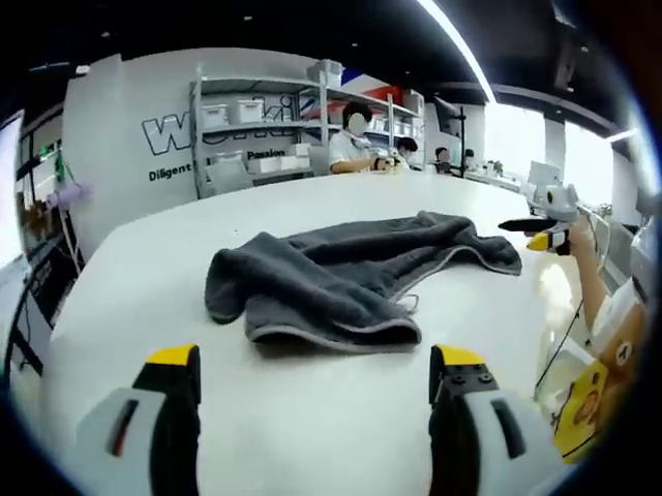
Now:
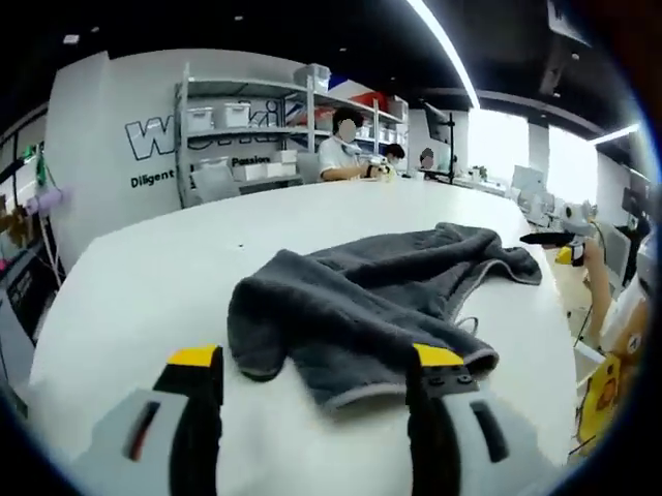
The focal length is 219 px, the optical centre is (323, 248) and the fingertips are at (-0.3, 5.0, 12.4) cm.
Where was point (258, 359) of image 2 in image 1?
[221, 305]
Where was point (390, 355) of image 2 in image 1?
[312, 309]
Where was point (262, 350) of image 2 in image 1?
[225, 300]
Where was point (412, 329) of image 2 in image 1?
[340, 294]
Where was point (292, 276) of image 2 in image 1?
[255, 248]
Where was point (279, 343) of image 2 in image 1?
[236, 296]
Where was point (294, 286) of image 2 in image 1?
[252, 255]
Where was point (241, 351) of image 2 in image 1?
[210, 300]
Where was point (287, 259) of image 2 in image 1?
[261, 237]
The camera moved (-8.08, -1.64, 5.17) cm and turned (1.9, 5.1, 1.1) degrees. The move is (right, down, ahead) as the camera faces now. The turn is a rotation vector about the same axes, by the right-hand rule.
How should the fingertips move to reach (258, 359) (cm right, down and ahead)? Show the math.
Same point in image 1: (221, 305)
Lens distortion: too large to triangulate
Estimated depth ≈ 15.7 cm
Right of the camera ≈ -5.4 cm
Down from the camera ≈ 9.0 cm
From the fingertips = (right, down, depth) − fingertips = (-5.4, 9.0, 15.7) − (-0.3, 5.0, 12.4) = (-5.1, 4.0, 3.3) cm
Between the fingers? no
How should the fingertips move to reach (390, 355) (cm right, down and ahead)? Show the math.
Same point in image 1: (312, 309)
Lens distortion: too large to triangulate
Estimated depth ≈ 14.6 cm
Right of the camera ≈ 5.1 cm
Down from the camera ≈ 8.1 cm
From the fingertips = (right, down, depth) − fingertips = (5.1, 8.1, 14.6) − (-0.3, 5.0, 12.4) = (5.4, 3.1, 2.2) cm
Between the fingers? no
